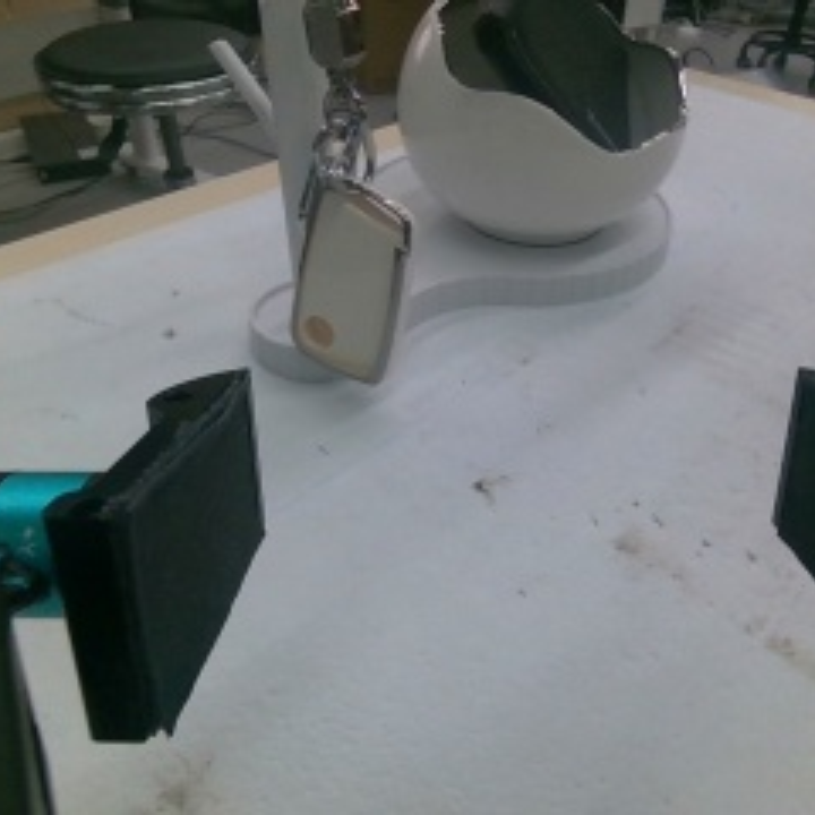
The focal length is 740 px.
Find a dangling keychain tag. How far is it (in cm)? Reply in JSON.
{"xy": [358, 225], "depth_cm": 24.7}
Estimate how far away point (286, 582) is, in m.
0.217
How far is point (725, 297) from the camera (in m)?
0.355
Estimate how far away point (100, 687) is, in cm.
7.1
